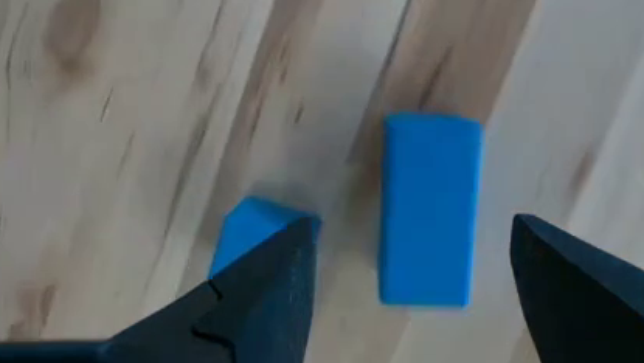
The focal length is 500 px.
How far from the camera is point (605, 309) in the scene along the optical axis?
0.068 meters

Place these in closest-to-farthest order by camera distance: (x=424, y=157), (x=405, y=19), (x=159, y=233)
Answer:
(x=424, y=157), (x=405, y=19), (x=159, y=233)

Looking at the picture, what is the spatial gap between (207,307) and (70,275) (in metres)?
0.161

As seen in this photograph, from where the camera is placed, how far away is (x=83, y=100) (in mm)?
193

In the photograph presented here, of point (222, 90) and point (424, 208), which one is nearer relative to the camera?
point (424, 208)

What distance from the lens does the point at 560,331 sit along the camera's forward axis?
0.267ft

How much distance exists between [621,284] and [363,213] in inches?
4.95

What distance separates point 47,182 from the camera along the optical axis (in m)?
0.200

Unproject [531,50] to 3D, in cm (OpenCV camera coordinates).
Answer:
(7.7, -4.8, 17.5)

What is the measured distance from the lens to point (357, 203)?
0.630 feet

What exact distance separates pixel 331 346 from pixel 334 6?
0.131 metres

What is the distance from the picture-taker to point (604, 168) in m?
0.181

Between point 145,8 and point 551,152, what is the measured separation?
0.159 metres

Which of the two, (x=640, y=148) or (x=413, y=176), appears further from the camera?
(x=640, y=148)

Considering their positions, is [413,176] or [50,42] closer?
[413,176]

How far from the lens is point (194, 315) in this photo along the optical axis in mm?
68

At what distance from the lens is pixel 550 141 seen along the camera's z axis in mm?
181

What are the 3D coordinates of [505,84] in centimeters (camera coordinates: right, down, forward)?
(6.8, -3.6, 17.8)

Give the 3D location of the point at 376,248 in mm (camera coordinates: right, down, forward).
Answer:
(21, 26, 195)

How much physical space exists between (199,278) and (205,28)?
0.311ft

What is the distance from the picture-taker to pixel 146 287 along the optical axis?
205 mm

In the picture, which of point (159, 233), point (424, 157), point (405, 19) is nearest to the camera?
point (424, 157)

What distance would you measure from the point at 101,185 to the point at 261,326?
148mm
